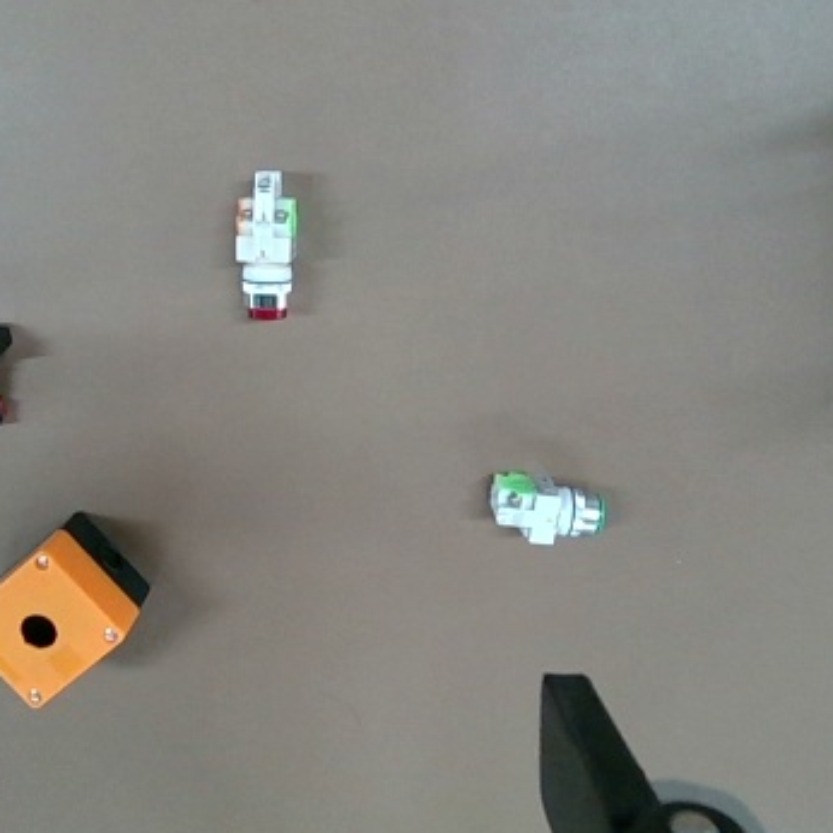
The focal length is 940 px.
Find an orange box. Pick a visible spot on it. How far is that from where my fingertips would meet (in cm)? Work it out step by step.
Where the fingertips would meet: at (271, 700), depth: about 16.4 cm
Orange box: at (58, 615), depth: about 54.0 cm
Forward = object depth - fingertip depth = 54.0 - 16.4 = 37.6 cm
Right of the fingertips: about -14.7 cm
Down from the fingertips: about 9.3 cm
Straight-line distance = sqrt(forward^2 + right^2 + down^2) = sqrt(37.6^2 + (-14.7)^2 + 9.3^2) = 41.4 cm
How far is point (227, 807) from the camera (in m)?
0.630
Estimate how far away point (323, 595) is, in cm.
59.3
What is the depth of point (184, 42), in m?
0.528
